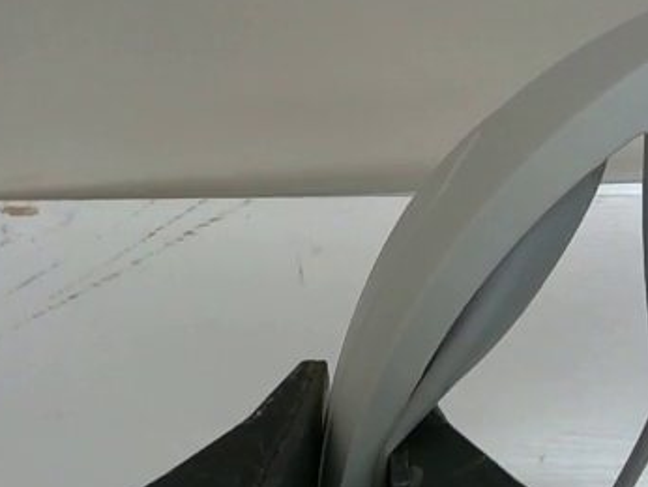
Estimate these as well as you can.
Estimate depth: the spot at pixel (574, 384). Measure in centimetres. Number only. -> 47.8
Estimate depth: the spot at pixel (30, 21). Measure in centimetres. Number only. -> 44.5
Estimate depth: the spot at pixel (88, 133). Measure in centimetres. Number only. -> 54.1
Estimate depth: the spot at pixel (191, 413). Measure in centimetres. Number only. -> 51.2
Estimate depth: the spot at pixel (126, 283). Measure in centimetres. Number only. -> 56.7
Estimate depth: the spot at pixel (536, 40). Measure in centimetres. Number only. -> 43.3
